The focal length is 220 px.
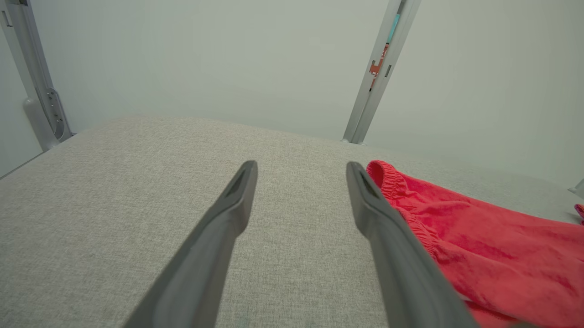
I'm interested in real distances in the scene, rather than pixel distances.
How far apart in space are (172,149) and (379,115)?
0.62 meters

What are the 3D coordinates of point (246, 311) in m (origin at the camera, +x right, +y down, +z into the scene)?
(-0.034, 0.116, 0.163)

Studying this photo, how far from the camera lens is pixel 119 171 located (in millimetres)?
262

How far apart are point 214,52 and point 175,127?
0.36 meters

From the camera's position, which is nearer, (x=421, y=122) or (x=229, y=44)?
(x=229, y=44)

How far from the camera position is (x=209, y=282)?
0.196 ft

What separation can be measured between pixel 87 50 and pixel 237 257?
2.701 ft

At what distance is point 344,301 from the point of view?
180 millimetres

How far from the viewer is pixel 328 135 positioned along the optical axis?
2.501 feet

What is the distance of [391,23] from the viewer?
0.59 m

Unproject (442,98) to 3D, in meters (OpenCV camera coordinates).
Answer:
(0.474, -0.181, 0.690)

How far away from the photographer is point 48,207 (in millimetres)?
206

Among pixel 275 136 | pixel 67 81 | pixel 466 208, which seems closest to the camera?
pixel 466 208

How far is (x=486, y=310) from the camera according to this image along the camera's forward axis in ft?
0.56

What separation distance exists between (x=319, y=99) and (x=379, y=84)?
0.617 ft

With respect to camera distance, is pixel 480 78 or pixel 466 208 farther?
pixel 480 78

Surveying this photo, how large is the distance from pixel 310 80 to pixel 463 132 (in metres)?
0.56

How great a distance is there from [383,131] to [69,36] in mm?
1014

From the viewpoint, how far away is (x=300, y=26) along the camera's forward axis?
23.56 inches

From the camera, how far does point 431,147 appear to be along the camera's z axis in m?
0.78

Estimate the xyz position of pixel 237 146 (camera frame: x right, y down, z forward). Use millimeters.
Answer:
(-86, -15, 349)

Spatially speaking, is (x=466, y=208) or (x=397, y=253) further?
(x=466, y=208)

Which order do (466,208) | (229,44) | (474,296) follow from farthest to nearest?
(229,44) → (466,208) → (474,296)
